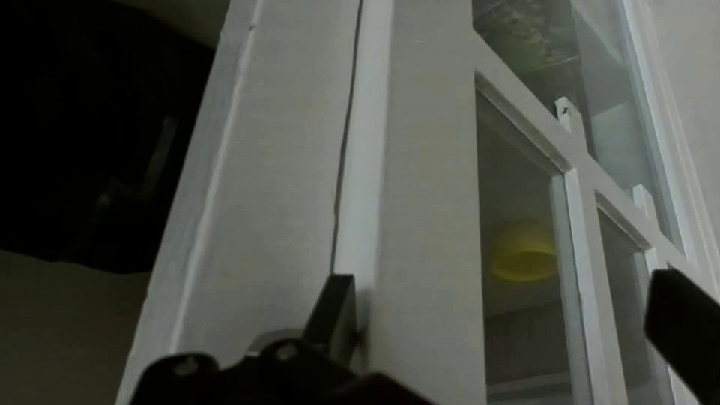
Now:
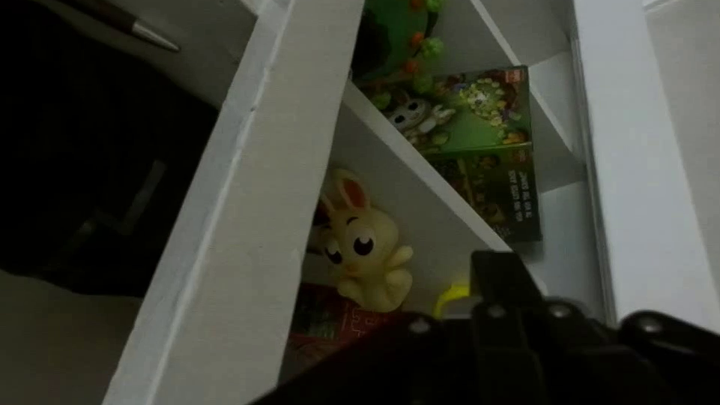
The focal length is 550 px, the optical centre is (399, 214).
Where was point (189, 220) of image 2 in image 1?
[194, 167]
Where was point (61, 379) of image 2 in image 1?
[124, 361]
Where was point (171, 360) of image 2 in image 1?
[186, 329]
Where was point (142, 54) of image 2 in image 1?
[133, 0]
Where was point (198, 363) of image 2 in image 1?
[220, 329]
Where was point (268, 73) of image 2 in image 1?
out of view
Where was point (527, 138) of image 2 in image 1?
[574, 51]
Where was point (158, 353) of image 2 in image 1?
[170, 322]
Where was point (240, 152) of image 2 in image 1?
[242, 79]
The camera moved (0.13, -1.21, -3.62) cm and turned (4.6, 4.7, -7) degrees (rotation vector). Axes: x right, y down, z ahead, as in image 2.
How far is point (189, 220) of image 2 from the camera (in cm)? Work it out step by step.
Same point in image 1: (194, 167)
Lens distortion: small
Without the rotation = (194, 167) rotated by (-4.6, -4.7, 7) degrees = (147, 182)
Disparity in x = 147 − 189 = -42 px
Pixels from centre = 147 − 399 = -252 px
Depth = (focal length × move right − pixels from centre × move ahead) ÷ disparity = (550 × 0.13 − (-252) × (-3.62)) ÷ (-42) = (71.5 − 912.24) ÷ (-42) = -840.74 ÷ (-42) = 20.0 cm
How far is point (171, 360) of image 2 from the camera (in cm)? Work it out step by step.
Same point in image 1: (186, 329)
Lens distortion: small
Without the rotation = (186, 329) rotated by (-4.6, -4.7, 7) degrees = (112, 350)
Disparity in x = 112 − 171 = -59 px
Pixels from centre = 112 − 399 = -287 px
Depth = (focal length × move right − pixels from centre × move ahead) ÷ disparity = (550 × 0.13 − (-287) × (-3.62)) ÷ (-59) = (71.5 − 1038.94) ÷ (-59) = -967.44 ÷ (-59) = 16.4 cm
